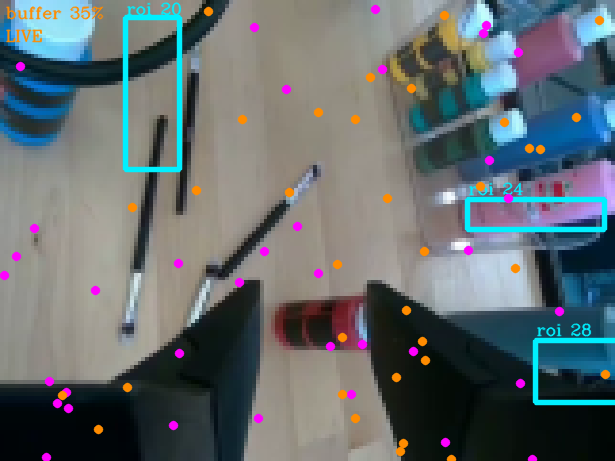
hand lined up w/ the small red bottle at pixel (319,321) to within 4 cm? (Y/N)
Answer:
N
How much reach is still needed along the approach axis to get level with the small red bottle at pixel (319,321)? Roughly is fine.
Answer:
around 13 cm
